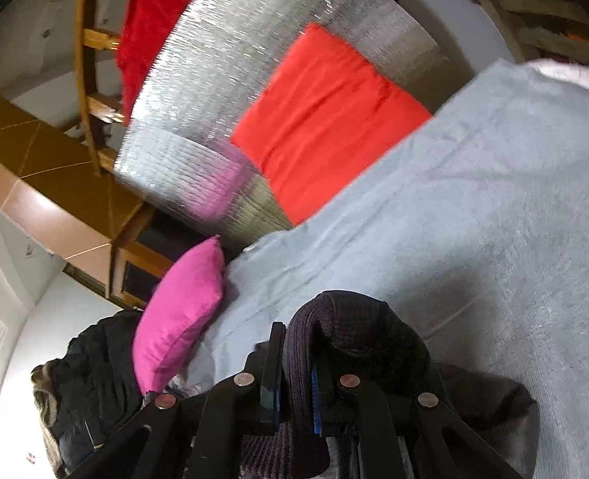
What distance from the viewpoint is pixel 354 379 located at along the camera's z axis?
0.077m

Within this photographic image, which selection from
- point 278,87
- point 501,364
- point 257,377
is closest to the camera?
point 257,377

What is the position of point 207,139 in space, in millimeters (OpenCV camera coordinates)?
(-250, -296, 684)

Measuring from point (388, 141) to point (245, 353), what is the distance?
17.58 inches

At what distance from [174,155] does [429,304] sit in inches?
31.24

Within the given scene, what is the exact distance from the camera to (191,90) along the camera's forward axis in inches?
22.39

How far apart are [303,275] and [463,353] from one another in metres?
0.291

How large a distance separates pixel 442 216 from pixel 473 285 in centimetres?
8.9

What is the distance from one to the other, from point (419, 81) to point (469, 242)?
486 millimetres

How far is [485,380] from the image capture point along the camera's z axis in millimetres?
123

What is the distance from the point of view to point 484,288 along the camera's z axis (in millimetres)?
161

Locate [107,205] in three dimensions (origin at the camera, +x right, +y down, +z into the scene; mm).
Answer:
(-725, -146, 805)

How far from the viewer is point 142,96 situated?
0.573 meters

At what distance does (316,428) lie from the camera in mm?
65

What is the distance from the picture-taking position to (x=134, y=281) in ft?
2.928

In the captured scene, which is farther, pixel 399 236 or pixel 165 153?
pixel 165 153

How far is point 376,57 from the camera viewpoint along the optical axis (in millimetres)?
447

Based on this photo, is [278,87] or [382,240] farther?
[278,87]

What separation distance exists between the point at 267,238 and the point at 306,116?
265 mm

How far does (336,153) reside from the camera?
1.512ft

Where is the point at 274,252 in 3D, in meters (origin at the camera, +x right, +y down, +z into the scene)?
(-0.037, 0.024, 0.473)

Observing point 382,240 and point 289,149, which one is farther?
point 289,149

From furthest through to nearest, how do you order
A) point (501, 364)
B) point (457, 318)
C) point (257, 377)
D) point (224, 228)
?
point (224, 228) > point (457, 318) > point (501, 364) > point (257, 377)
